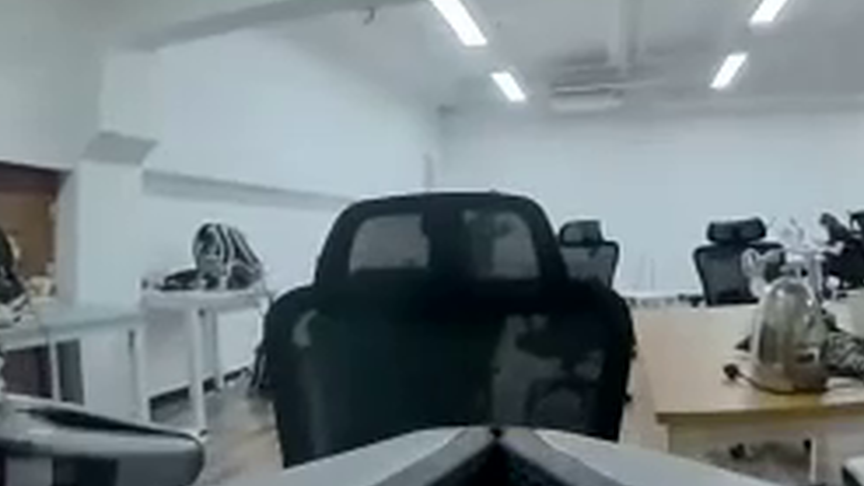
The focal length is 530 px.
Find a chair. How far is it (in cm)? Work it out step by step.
Pixel: (449, 326)
Endpoints: (268, 335), (627, 307)
Size in pixels = √((627 - 268)² + (335 - 307)²) = 360 px
Real size ≈ 51.2 cm
Distance = focal length · real size / size in pixels = 530 · 51.2 / 360 = 75.4 cm
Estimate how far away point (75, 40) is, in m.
2.34
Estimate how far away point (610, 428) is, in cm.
67.5
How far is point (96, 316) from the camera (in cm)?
190.5
